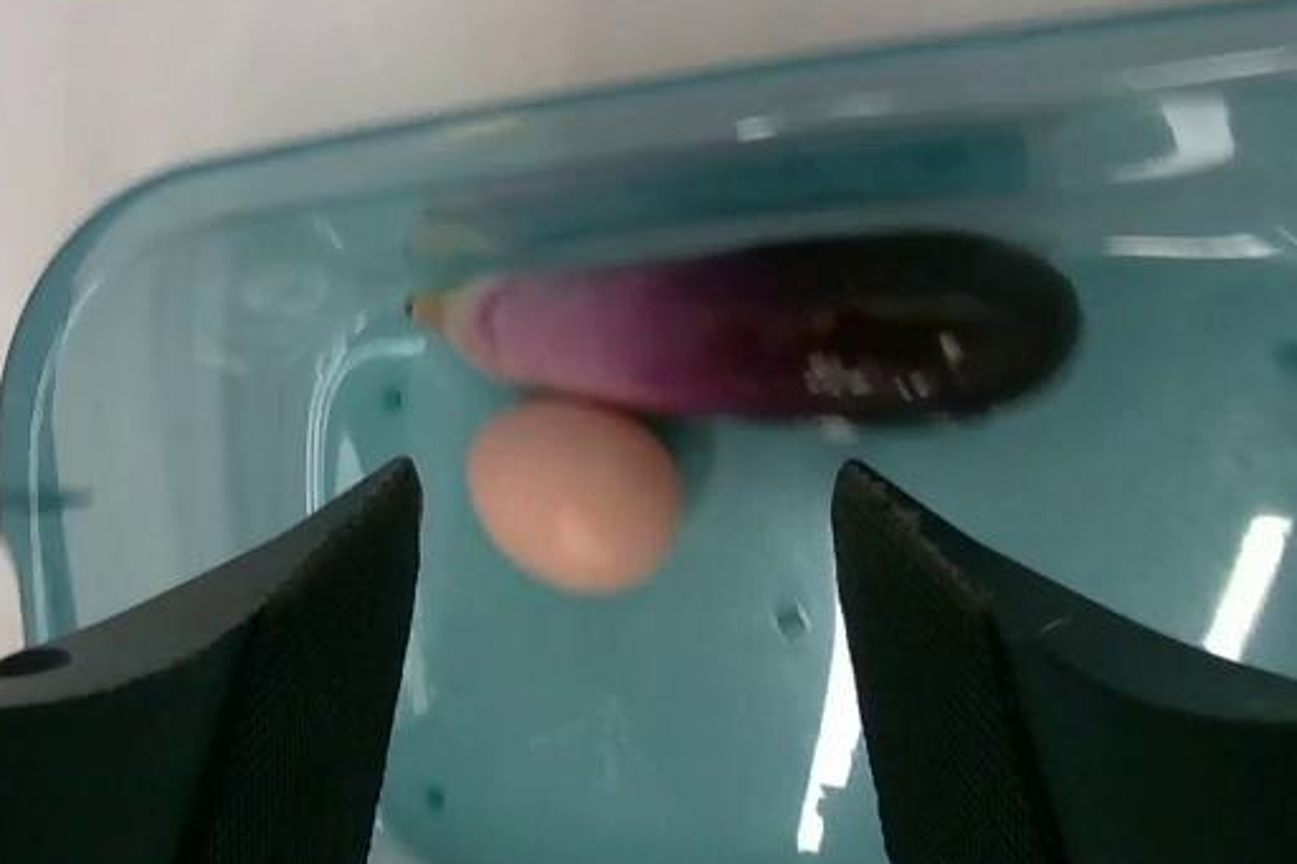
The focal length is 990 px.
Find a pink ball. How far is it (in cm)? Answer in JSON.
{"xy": [571, 490], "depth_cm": 24.3}
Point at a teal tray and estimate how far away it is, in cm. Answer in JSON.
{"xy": [642, 766], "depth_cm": 29.0}
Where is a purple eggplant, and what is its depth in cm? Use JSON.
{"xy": [768, 333], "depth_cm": 21.8}
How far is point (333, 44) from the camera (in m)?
0.293
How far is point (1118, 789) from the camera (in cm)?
8.0
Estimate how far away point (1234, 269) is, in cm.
22.4
